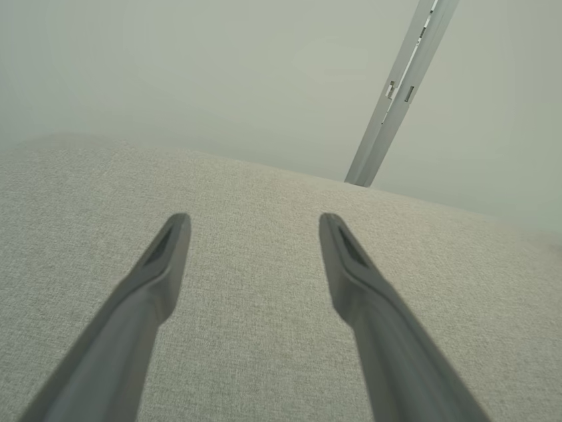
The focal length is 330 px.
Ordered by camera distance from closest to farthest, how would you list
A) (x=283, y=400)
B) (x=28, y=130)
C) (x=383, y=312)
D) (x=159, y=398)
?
(x=383, y=312) → (x=159, y=398) → (x=283, y=400) → (x=28, y=130)

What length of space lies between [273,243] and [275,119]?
19.57 inches

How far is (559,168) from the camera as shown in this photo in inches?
34.48

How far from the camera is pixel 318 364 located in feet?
0.783

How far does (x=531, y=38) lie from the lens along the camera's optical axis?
71.7 centimetres

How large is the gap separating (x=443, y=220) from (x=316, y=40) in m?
0.442

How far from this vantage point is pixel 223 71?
0.694 m

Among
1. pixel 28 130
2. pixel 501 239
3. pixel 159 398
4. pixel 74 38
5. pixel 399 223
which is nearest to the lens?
pixel 159 398

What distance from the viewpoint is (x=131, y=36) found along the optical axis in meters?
0.637

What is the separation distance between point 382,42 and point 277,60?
0.223 meters

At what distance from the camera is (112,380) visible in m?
0.057

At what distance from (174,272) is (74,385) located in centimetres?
3.4

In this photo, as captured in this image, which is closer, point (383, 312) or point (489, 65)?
point (383, 312)

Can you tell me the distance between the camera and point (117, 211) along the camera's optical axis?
0.310m

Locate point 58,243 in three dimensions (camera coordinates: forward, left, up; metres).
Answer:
(0.256, 0.191, -0.029)

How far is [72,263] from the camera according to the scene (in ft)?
0.801

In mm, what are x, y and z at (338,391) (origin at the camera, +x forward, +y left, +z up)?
(228, -40, -124)

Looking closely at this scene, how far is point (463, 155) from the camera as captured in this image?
0.850m

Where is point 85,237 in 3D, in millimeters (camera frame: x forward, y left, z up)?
(270, 174, -24)

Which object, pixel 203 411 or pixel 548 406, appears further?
pixel 548 406

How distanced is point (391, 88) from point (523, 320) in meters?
0.559

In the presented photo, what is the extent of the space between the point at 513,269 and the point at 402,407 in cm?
44.9

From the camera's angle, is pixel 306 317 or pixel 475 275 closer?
pixel 306 317
